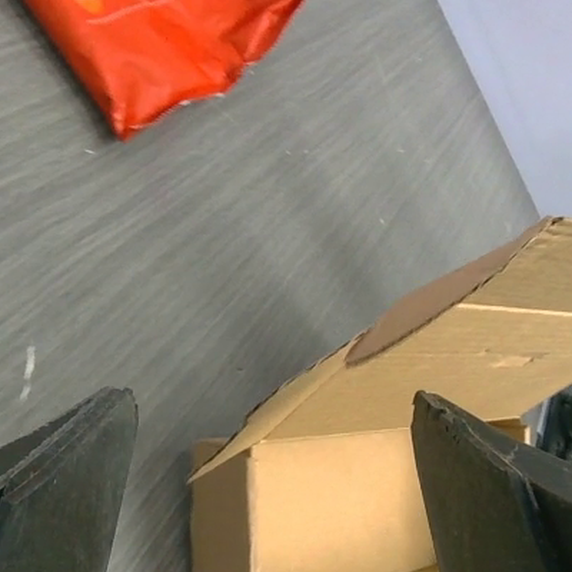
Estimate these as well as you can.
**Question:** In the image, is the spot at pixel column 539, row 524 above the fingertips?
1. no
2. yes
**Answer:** 1

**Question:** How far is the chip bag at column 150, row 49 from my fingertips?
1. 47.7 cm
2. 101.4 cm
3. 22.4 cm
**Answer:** 3

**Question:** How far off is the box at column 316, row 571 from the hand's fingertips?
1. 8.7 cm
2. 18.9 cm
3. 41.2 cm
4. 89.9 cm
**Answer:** 2

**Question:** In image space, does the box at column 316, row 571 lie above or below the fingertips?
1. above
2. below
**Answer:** 2

